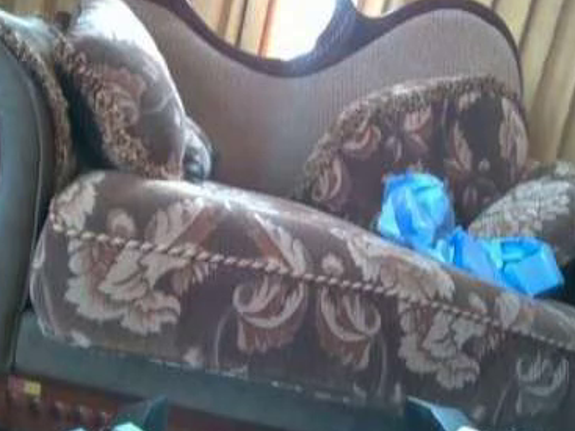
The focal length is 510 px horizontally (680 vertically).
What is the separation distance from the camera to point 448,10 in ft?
6.527

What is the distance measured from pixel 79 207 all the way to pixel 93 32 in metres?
0.299

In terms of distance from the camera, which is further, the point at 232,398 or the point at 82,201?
the point at 232,398

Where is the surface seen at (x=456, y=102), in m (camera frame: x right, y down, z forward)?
(0.550, -0.275, 1.705)

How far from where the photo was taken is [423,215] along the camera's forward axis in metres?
1.403

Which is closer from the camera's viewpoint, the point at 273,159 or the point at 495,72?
the point at 273,159

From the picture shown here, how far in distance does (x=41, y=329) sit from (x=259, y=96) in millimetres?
1040

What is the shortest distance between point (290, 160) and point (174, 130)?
0.728 meters

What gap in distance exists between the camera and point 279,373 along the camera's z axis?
3.018 feet

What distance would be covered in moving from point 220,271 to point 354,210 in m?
0.735

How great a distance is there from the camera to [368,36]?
1.914 meters

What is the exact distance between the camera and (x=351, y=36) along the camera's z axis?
1894mm

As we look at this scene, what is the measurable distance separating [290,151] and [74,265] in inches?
40.29

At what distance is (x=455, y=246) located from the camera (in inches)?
51.27

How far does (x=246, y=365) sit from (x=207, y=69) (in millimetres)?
993

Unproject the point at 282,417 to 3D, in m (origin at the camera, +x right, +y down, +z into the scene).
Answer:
(-0.010, 0.308, 1.026)

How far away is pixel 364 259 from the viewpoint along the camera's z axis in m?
0.999

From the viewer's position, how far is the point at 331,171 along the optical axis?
1560 millimetres

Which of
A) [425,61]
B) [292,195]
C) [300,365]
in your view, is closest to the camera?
[300,365]

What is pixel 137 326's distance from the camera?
0.844m

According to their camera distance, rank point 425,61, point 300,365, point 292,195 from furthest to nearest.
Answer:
point 425,61 > point 292,195 > point 300,365

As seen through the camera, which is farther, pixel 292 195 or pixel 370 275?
pixel 292 195

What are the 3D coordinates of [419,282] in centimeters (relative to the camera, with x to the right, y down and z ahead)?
(26.0, 10.1, 102.5)
